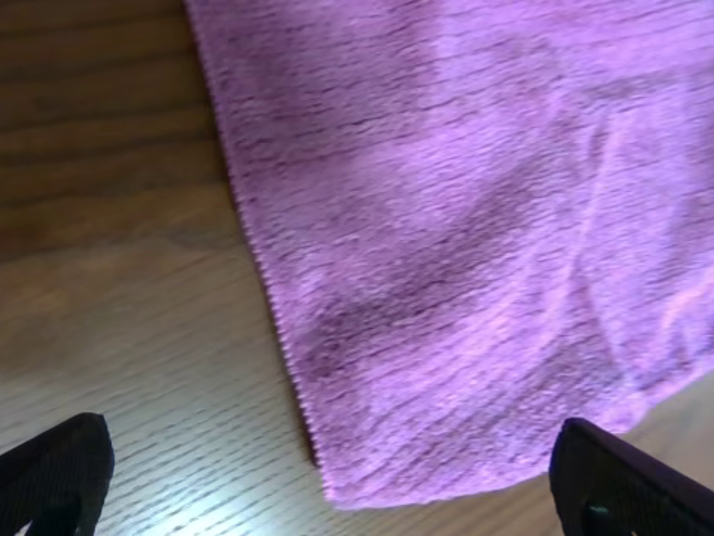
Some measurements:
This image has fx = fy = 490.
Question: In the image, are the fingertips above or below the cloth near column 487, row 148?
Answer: The fingertips appear below the cloth near column 487, row 148 in the image.

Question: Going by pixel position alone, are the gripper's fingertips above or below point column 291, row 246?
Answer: The gripper's fingertips appear below point column 291, row 246 in the picture.

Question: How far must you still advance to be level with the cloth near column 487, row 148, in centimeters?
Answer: Something like 12.8 cm.

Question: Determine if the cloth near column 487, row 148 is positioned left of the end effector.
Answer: Nope

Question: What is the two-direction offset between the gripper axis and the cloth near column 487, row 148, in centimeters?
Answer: Move 6.6 cm to the right and 3.0 cm up.

